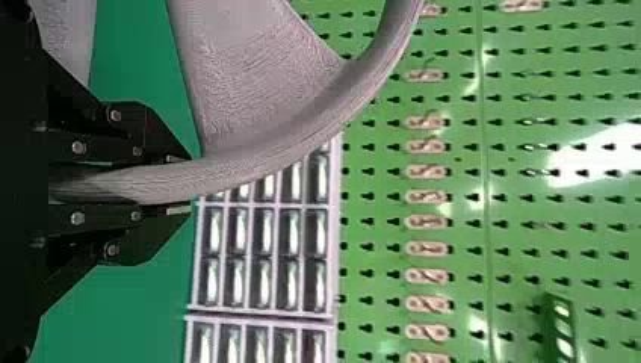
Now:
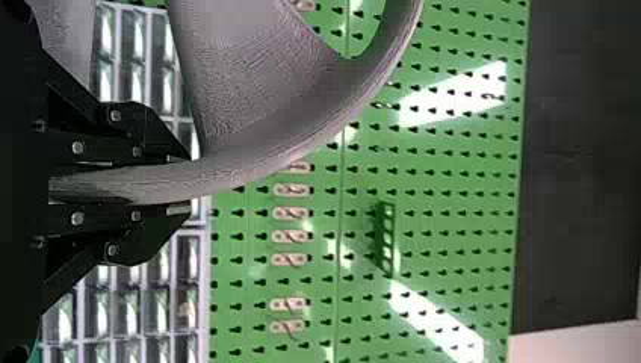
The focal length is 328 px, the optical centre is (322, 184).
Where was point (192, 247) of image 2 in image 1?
[317, 344]
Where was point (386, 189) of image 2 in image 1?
[553, 278]
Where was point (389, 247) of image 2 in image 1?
[569, 361]
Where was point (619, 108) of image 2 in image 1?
out of view
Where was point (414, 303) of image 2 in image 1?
out of view
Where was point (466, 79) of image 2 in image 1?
out of view
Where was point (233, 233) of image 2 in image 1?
[361, 324]
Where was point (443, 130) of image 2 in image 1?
[635, 198]
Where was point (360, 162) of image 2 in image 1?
[512, 242]
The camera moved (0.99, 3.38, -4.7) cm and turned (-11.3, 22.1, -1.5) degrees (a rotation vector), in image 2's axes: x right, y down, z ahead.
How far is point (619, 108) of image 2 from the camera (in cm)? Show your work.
Match in image 1: out of view, so can't triangulate
Estimated depth: about 101.2 cm
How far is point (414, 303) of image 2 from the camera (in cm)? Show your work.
Match in image 1: out of view, so can't triangulate
Estimated depth: about 78.7 cm
